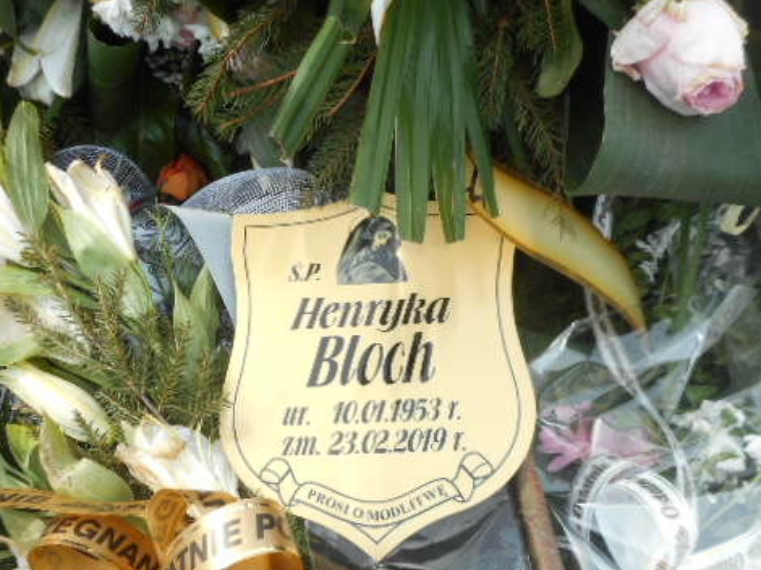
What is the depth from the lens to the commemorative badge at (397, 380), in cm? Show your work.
Edge pixels: (384, 206), (381, 558)
True span parallel to the image plane ≈ 23.5 cm
Apparent span = sqrt((384 - 381)^2 + (558 - 206)^2) = 352 px
Focal length ≈ 750 px
Depth = focal length * true span / apparent span = 750 * 23.5 / 352 = 50.1 cm
